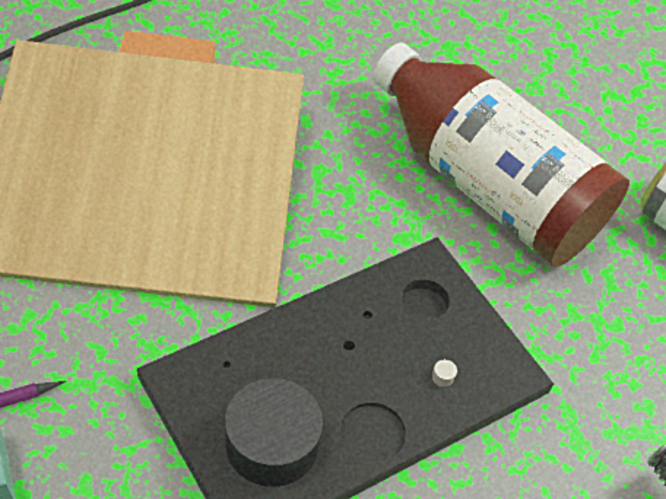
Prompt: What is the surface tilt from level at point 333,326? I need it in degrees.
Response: 0

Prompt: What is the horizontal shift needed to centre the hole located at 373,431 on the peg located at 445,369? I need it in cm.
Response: 5

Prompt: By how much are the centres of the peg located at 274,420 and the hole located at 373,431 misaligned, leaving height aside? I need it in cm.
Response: 5

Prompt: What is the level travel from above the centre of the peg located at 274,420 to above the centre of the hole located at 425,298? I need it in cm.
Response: 12

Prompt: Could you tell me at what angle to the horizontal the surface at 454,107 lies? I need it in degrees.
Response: 35

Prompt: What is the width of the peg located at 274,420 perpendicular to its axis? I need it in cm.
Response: 5

